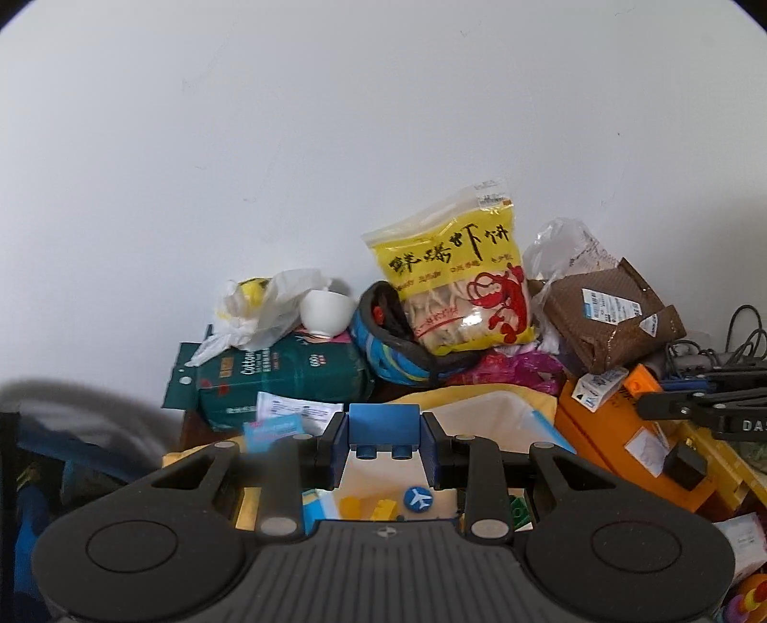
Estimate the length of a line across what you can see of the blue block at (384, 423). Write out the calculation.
Real size ≈ 1.9 cm
Opposite edges: (384, 404), (384, 451)
Size in pixels = 451 - 404 = 47 px
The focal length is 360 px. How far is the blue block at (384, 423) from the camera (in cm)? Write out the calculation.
Distance = focal length · real size / size in pixels = 360 · 1.9 / 47 = 14.6 cm
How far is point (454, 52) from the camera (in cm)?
46.2
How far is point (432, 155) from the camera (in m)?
0.565
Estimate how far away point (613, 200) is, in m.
0.696
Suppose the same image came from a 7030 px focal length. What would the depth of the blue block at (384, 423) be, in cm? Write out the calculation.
Distance = focal length · real size / size in pixels = 7030 · 1.9 / 47 = 284.2 cm
